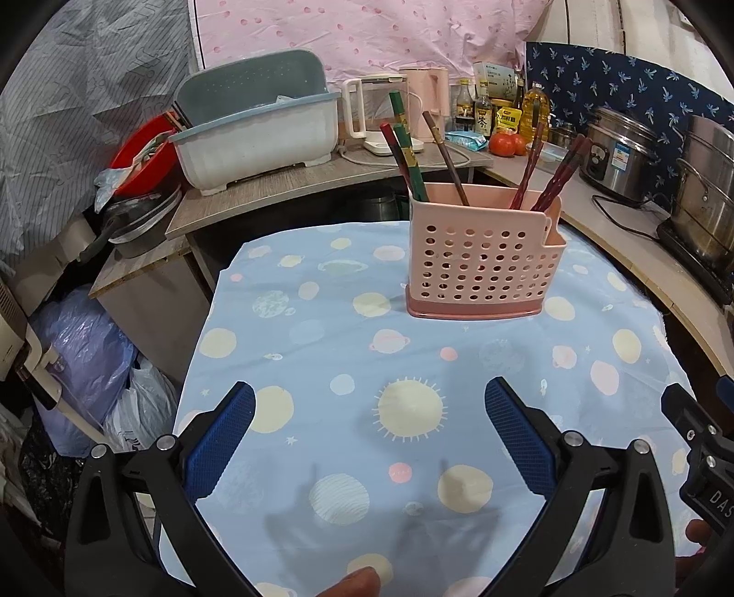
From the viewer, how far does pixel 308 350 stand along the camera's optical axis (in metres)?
0.309

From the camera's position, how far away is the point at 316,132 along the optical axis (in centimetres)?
55.7

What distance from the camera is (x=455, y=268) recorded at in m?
0.287

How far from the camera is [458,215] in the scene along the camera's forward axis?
24.4 cm

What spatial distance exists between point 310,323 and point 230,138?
45.6cm

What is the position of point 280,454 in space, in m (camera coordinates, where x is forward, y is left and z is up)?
(0.221, 0.080, -0.142)

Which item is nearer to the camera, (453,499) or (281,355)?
(453,499)

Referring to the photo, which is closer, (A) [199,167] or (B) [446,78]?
(A) [199,167]

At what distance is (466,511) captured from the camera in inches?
6.81

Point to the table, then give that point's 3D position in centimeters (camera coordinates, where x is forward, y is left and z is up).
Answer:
(321, 349), at (30.9, 5.1, -5.7)

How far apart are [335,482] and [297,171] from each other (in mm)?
625

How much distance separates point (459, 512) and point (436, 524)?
0.071 feet

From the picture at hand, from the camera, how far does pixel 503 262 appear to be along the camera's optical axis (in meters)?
0.274

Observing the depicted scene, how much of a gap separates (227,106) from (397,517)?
0.928 meters

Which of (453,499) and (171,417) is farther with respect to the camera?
(171,417)

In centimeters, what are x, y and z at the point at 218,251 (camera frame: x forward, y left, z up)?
(64.5, 38.2, 11.9)

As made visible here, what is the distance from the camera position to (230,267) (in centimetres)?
44.3

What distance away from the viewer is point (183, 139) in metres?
0.439
